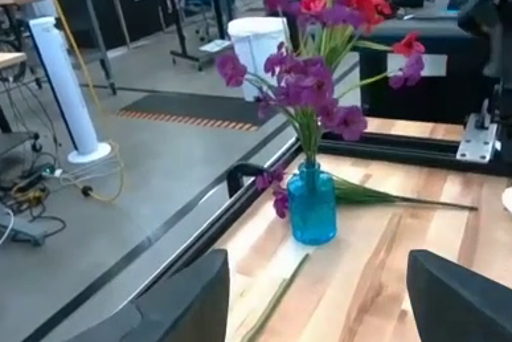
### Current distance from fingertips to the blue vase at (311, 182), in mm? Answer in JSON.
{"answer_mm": 448}

